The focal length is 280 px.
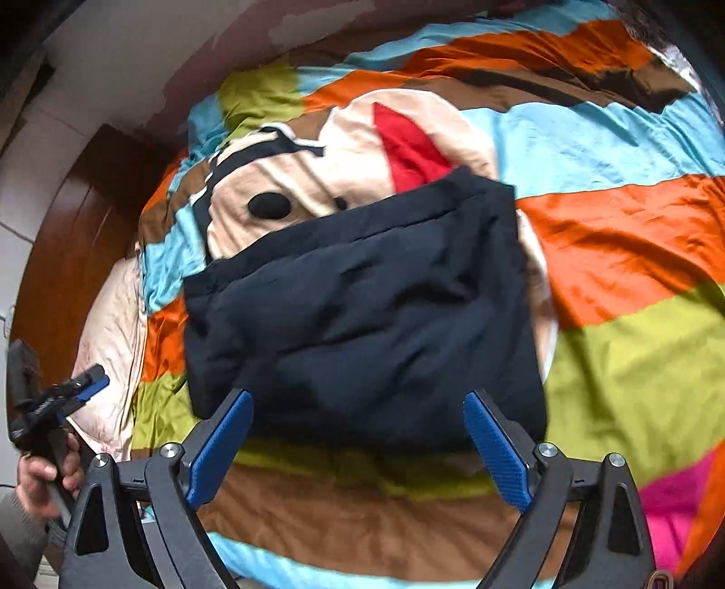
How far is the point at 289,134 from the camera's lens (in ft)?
1.406

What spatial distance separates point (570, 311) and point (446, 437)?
0.624 ft

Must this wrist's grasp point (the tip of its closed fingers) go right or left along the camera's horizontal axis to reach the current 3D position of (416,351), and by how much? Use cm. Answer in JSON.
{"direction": "right", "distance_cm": 4.7}

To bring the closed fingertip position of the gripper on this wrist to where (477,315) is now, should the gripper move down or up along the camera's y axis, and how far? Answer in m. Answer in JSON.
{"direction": "up", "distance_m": 0.036}

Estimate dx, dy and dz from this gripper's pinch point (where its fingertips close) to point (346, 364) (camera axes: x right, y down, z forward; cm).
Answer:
(-1.1, 0.7, 11.1)

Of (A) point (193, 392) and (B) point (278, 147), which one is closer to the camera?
(A) point (193, 392)

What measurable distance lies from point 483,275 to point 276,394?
0.235m

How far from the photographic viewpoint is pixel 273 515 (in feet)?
1.129

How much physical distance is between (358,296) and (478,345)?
4.42 inches

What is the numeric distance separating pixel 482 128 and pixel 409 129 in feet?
0.392

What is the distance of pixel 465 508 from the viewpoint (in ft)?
0.843

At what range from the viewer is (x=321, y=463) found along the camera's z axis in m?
0.344

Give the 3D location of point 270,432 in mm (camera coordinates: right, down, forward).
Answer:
(-102, 136, 292)

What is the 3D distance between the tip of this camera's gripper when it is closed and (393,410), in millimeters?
109

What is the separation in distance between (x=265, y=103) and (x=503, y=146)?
619 mm

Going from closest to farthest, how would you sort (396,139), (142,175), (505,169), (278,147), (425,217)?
(425,217) → (505,169) → (396,139) → (278,147) → (142,175)

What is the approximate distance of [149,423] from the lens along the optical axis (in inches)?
21.43

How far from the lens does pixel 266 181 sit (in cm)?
44.4

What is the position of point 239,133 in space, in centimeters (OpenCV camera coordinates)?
(-31.3, -47.5, 57.0)

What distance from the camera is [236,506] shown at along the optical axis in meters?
0.371

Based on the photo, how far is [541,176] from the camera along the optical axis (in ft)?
0.957

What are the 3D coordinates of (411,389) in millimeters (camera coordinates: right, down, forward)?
(44, 62, 222)

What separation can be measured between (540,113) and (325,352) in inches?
19.82

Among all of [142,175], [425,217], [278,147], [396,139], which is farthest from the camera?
[142,175]

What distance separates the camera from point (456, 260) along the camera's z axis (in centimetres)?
23.8

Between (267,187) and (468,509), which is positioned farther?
(267,187)

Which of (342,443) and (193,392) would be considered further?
(193,392)
